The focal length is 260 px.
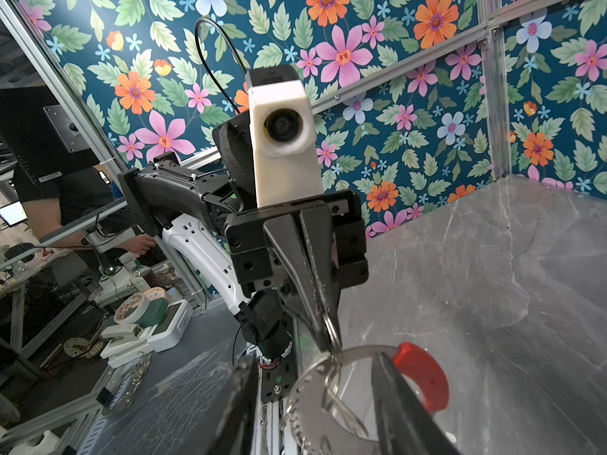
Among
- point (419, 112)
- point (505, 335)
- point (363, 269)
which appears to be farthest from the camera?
point (419, 112)

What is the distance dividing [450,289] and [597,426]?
0.247 meters

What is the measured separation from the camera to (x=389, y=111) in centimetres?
70.7

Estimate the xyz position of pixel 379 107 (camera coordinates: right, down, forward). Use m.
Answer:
(0.216, -0.316, 0.701)

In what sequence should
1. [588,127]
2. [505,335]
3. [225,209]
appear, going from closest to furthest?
[225,209]
[505,335]
[588,127]

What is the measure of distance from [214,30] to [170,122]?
233 millimetres

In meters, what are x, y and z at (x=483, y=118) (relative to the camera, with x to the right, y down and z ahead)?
(0.539, -0.307, 0.733)

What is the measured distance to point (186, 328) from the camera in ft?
2.516

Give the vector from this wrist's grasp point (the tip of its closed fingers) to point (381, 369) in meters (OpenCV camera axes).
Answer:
(0.022, -0.004, -0.012)

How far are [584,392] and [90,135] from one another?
1.001 m

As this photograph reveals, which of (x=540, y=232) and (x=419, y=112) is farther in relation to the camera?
(x=419, y=112)

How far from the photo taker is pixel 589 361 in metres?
0.324

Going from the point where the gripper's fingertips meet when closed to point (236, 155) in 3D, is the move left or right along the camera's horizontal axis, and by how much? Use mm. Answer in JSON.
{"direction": "left", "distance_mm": 62}

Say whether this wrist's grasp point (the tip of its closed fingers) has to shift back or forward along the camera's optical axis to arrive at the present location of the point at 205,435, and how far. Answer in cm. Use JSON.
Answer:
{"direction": "back", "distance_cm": 3.5}

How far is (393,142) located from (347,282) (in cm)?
65.0

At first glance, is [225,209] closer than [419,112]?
Yes

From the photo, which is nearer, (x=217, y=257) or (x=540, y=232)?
(x=217, y=257)

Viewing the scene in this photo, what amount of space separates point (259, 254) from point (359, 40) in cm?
67.1

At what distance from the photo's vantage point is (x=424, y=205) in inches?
32.42

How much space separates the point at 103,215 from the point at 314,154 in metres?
0.865

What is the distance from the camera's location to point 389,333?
0.484 metres

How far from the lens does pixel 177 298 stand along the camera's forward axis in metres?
0.863

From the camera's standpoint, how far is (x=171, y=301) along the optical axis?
2.765 ft

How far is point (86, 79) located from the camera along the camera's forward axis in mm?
611

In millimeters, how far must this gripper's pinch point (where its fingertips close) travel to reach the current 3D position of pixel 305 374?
23

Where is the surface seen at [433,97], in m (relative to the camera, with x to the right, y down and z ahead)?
(0.370, -0.348, 0.701)

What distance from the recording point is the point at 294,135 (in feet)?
0.471
